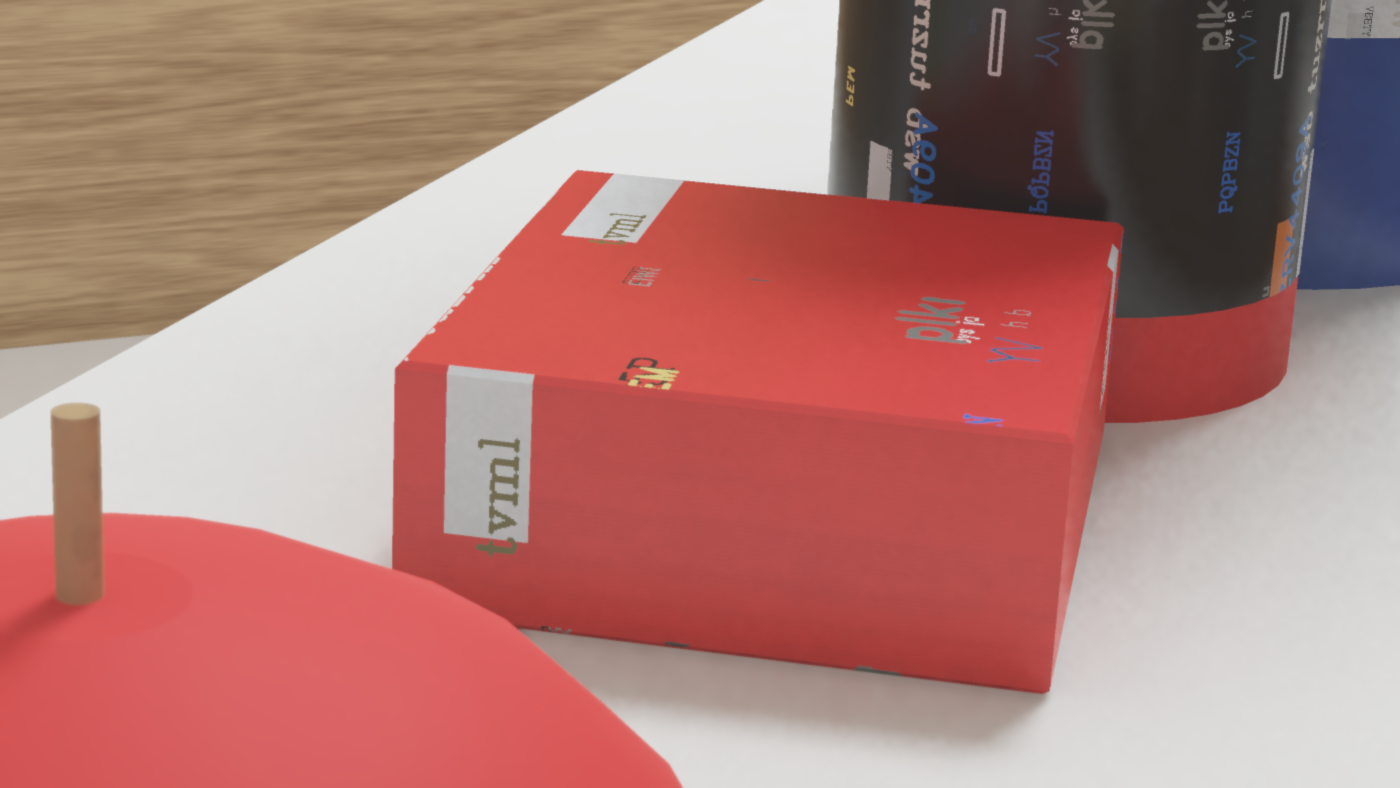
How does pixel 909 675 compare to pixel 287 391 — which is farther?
pixel 287 391

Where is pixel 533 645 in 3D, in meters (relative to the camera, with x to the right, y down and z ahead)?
(-0.009, 0.014, 0.170)

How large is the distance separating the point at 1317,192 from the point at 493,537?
0.602 ft

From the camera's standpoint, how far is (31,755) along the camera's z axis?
0.470 feet

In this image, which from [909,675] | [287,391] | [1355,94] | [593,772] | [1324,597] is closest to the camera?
[593,772]

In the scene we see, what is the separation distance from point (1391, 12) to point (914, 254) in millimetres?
120

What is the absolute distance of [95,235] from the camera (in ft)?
8.653

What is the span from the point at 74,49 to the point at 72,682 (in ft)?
8.194

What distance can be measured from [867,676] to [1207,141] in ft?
0.347

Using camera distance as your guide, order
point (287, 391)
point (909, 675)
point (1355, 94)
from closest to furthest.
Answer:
point (909, 675) < point (287, 391) < point (1355, 94)

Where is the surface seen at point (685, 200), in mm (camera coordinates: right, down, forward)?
(-2, -25, 392)

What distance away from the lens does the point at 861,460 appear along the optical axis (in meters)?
0.320

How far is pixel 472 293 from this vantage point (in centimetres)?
35.1

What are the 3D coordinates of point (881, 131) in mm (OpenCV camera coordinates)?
(25, -36, 409)

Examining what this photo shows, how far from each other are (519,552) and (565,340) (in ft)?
0.080

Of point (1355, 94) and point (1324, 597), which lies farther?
point (1355, 94)

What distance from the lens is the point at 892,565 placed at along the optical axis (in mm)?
324

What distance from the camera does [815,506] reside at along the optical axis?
323 mm

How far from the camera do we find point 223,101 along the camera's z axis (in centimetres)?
264.8

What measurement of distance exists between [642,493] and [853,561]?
24mm

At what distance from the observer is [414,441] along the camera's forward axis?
330 mm

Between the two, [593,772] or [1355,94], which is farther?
[1355,94]

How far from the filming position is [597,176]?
1.314 ft
